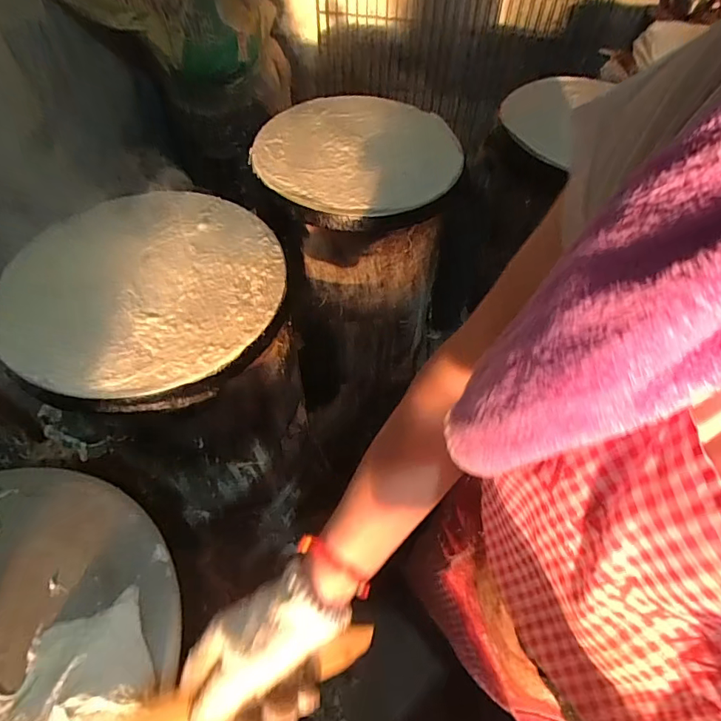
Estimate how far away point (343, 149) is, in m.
0.859
